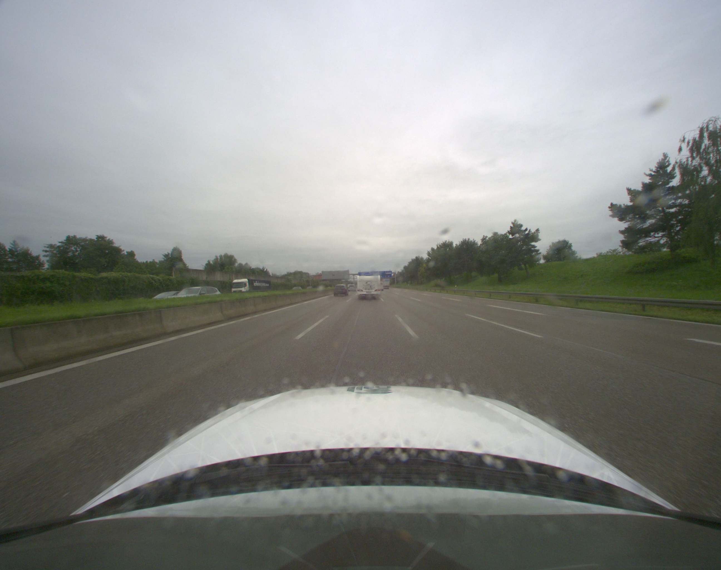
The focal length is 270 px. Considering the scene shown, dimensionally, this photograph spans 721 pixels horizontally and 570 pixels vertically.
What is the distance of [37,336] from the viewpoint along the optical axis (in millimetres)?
5427

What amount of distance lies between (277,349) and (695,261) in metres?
35.4

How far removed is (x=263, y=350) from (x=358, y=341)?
2460 millimetres

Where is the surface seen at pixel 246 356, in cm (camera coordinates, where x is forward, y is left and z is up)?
(584, 259, -155)

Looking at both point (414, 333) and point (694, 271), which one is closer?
point (414, 333)

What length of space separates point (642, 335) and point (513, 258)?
4009 centimetres

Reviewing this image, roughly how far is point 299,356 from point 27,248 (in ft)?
212

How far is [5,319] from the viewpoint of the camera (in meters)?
5.66

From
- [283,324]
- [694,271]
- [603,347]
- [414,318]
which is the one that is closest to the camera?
[603,347]

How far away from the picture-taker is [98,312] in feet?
22.7

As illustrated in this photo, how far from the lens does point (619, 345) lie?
6509 millimetres

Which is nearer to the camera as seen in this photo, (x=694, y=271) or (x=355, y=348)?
(x=355, y=348)

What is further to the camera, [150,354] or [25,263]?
[25,263]

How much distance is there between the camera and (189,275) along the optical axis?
54.1 meters

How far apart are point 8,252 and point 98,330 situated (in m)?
58.0

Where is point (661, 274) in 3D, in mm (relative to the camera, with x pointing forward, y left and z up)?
(23973, -26296, 798)

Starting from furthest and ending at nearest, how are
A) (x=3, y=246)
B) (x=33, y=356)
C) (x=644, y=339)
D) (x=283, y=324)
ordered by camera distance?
(x=3, y=246), (x=283, y=324), (x=644, y=339), (x=33, y=356)

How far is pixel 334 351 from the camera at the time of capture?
20.5 feet

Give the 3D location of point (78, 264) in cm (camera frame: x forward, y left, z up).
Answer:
(4860, 5171, 340)

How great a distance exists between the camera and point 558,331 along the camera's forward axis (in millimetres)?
8411

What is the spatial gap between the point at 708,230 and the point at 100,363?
3129 cm

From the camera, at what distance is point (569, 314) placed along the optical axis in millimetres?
12992

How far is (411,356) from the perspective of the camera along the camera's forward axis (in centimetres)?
564
